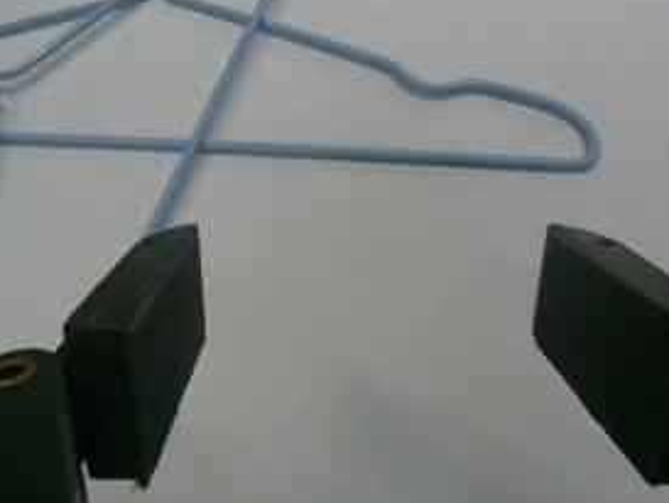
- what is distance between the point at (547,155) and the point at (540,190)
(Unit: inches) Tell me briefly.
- Around 0.7 inches, point to point.
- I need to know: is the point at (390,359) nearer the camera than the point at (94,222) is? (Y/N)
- Y
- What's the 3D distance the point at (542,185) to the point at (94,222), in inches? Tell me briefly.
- Just about 6.5 inches.
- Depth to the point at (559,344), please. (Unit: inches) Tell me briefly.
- Around 3.7 inches.
